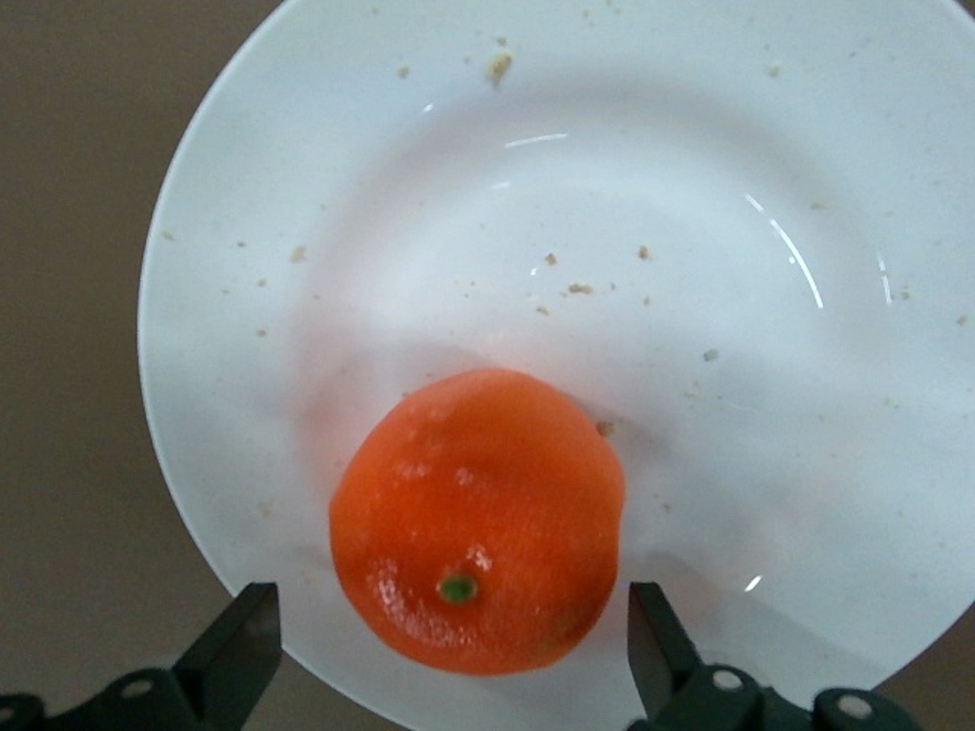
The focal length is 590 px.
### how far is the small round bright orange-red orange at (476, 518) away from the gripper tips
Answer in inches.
1.9 inches

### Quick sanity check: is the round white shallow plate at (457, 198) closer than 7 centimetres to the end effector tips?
no

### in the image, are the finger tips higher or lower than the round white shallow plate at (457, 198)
lower

